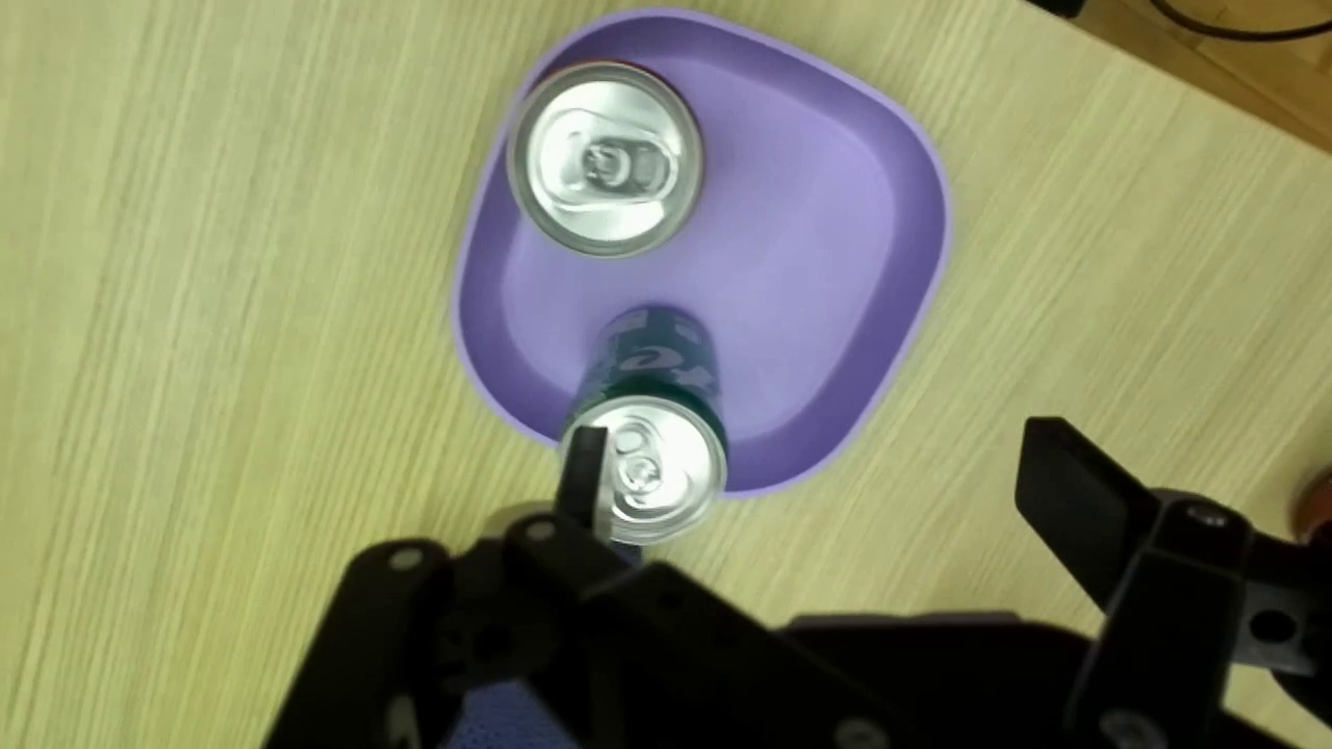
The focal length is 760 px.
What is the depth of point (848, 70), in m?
0.308
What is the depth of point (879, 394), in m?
0.322
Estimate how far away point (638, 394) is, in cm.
23.9
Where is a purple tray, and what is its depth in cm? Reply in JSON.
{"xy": [802, 258], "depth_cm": 33.2}
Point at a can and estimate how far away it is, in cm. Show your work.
Location: (604, 154)
Opposite edges: (515, 122), (697, 195)
Span in the image = sqrt((697 - 515)^2 + (195 - 122)^2) = 196 px
Actual span ≈ 5.5 cm
Distance from the camera = focal length * actual span / span in the image = 760 * 5.5 / 196 = 21.3 cm
